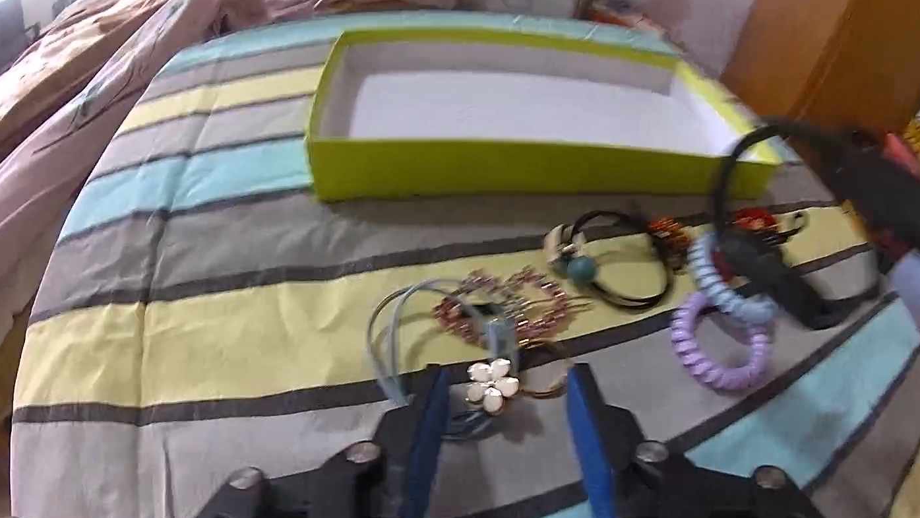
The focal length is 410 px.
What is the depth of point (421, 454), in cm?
8.1
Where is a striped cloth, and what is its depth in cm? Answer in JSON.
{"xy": [204, 301], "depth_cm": 12.7}
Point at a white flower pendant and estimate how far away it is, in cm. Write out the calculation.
Location: (490, 387)
Endpoints: (466, 392), (518, 382)
Apparent size = √((518 − 466)² + (392 − 382)²) = 53 px
True size ≈ 1.6 cm
Depth = focal length × true size / apparent size = 410 × 1.6 / 53 = 12.4 cm
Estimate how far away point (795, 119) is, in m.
0.755
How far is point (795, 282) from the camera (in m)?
0.095
